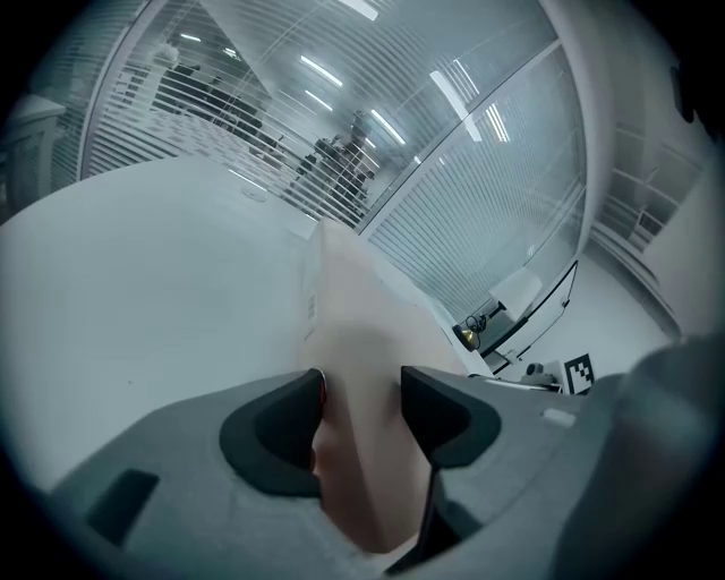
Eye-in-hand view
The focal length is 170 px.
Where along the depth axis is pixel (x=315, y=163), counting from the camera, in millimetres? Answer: 395mm.
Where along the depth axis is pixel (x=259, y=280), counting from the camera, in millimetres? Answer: 170mm.
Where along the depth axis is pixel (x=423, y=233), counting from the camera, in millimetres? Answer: 628mm.
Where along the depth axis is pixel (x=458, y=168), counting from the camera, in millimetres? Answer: 480mm.
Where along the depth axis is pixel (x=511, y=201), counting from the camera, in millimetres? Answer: 596mm.
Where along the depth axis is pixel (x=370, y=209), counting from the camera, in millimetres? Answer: 518mm.
